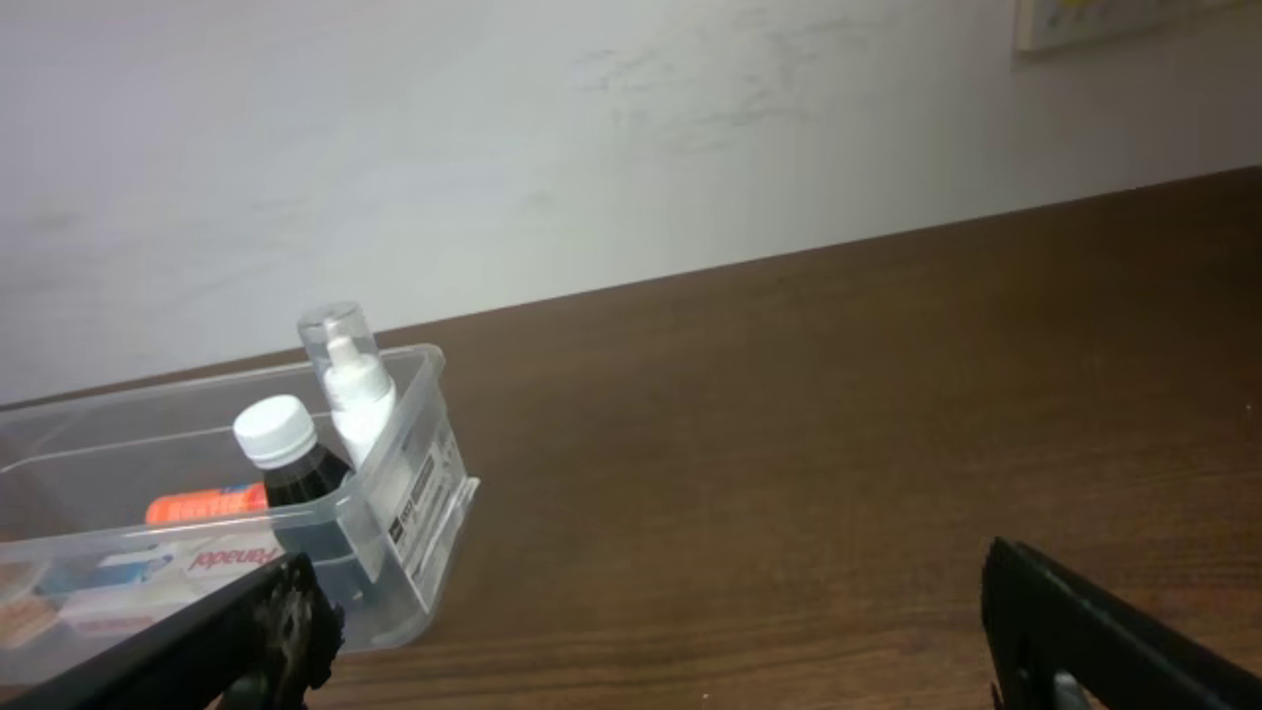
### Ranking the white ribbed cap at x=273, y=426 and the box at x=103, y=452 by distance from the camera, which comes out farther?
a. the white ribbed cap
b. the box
b.

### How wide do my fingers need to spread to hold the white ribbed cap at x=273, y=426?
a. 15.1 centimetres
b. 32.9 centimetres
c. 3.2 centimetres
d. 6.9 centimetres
c.

